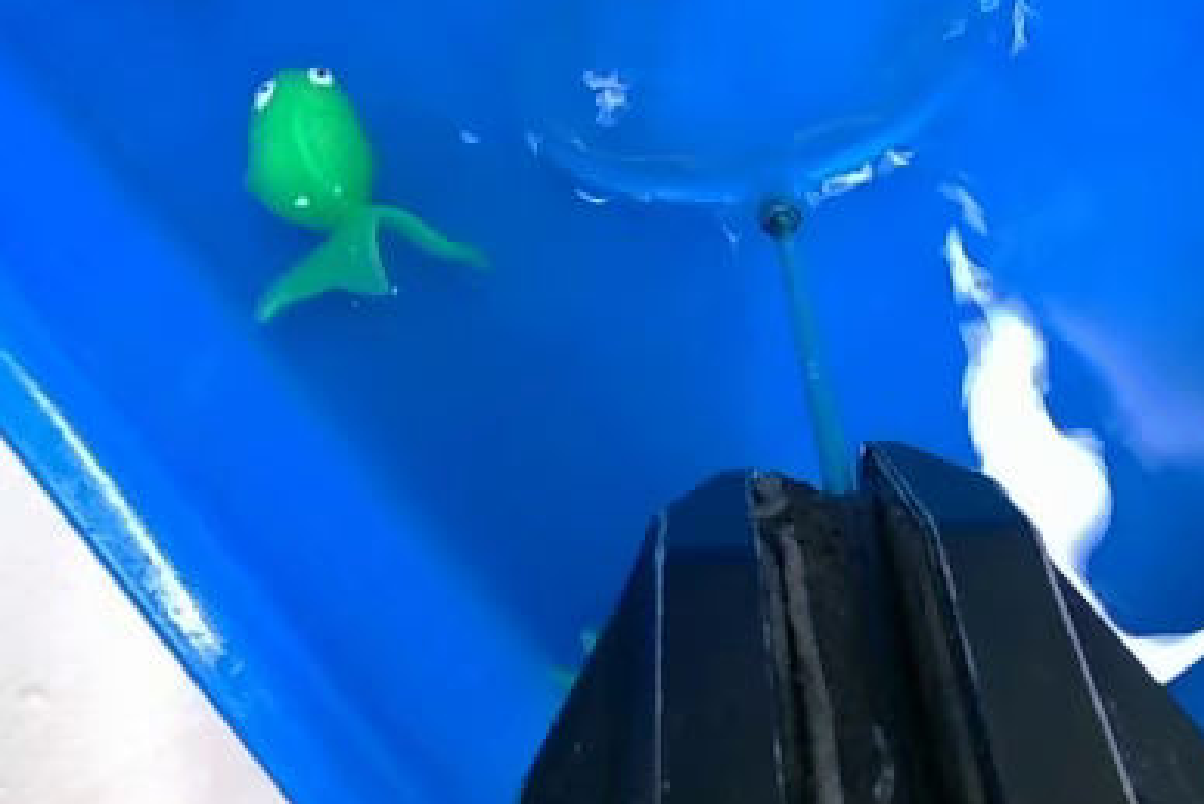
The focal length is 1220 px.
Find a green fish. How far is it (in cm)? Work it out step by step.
Location: (305, 138)
Opposite edges: (322, 70), (373, 294)
Size in the image = √((373 - 322)² + (294 - 70)²) = 230 px
True size ≈ 2.9 cm
Depth = focal length · true size / size in the image = 1220 · 2.9 / 230 = 15.4 cm
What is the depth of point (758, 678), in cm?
6.4
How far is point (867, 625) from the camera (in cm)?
7.2
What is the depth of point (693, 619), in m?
0.068
